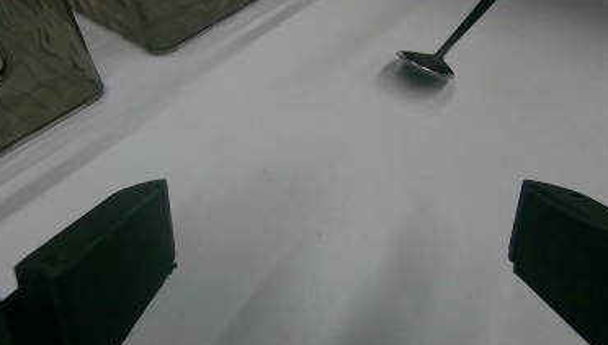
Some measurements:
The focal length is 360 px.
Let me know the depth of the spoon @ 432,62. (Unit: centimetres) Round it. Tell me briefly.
Roughly 21 cm from the viewpoint.
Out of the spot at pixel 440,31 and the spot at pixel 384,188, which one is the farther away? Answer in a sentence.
The spot at pixel 440,31, it's more distant.
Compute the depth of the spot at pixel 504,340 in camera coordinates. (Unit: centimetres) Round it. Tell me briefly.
About 13 cm from the camera.
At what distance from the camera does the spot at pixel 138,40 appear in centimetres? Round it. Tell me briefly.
Depth: 21 cm.
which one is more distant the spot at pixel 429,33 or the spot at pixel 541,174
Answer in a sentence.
The spot at pixel 429,33 is further.
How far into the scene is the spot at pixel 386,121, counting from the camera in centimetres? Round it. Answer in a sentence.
It's about 19 cm away.
